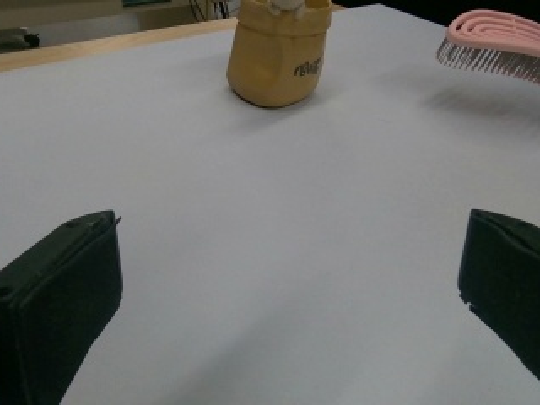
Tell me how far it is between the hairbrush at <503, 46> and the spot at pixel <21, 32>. 2.083 metres
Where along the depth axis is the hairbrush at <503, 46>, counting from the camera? 0.308 metres
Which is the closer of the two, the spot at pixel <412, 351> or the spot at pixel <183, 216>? The spot at pixel <412, 351>
